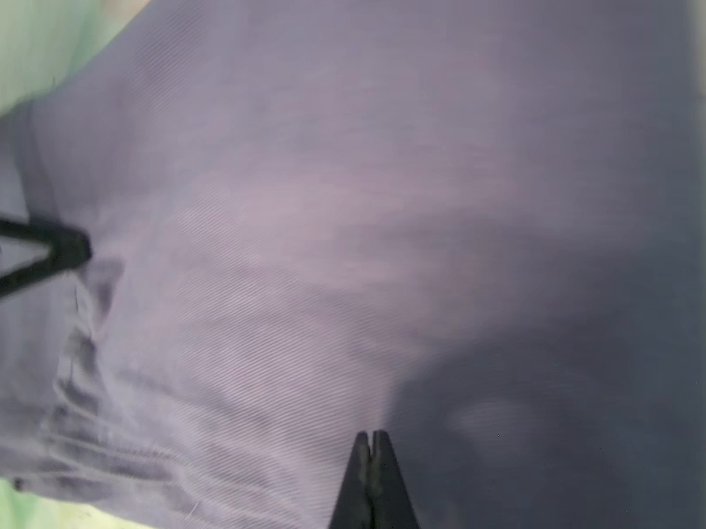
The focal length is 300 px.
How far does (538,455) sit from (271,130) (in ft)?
0.46

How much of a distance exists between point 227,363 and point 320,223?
0.07m

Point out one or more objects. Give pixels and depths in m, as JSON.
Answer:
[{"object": "trousers", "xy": [534, 413], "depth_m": 0.087}]

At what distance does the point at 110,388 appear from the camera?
0.16m

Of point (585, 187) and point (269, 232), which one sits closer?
point (585, 187)

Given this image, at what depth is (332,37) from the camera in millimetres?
113

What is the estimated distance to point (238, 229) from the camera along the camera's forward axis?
12.5 cm

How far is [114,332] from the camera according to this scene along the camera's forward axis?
15.8cm

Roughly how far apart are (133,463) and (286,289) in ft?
0.40

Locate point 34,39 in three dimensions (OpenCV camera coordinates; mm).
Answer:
(-286, -189, 290)

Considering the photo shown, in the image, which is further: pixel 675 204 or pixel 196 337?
pixel 196 337

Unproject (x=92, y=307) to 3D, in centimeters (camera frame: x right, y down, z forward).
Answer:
(-14.1, 2.2, 16.9)

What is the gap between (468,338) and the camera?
0.312 ft

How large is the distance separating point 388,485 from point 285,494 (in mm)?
68

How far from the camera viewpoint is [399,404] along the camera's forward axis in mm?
102

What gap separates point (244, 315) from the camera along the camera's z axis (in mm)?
121

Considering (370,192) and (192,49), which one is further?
(192,49)

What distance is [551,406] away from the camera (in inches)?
3.37
